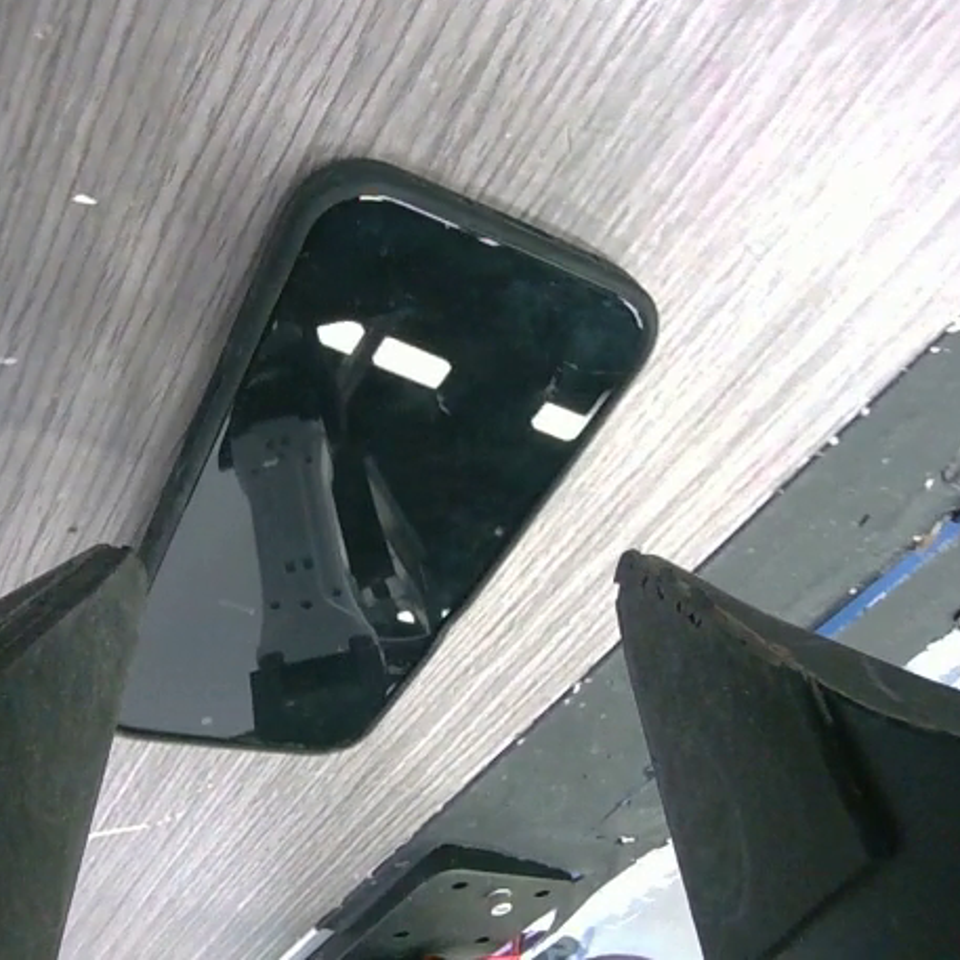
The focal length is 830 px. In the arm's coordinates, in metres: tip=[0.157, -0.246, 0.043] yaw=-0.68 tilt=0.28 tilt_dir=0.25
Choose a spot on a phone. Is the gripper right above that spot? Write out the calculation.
Phone: pixel (429, 351)
Where the gripper would land: (359, 483)
Error right in the image ≈ 0.012 m
Error up in the image ≈ 0.029 m
Image right, in the arm's axes = (cos(yaw), sin(yaw)) = (cos(-0.68), sin(-0.68)) = (0.778, -0.629)
Image up, in the arm's axes = (-sin(yaw), cos(yaw)) = (0.629, 0.778)
Move = error right × image right + error up × image up = 0.012 × (0.778, -0.629) + 0.029 × (0.629, 0.778) = (0.028, 0.015) m
Target = tip + move = (0.157, -0.246) + (0.028, 0.015) = (0.185, -0.231) m
Distance to move = √(0.028² + 0.015²) = 0.032 m
Lined up (within 0.02 m)? 0.032 ≥ 0.02, so no
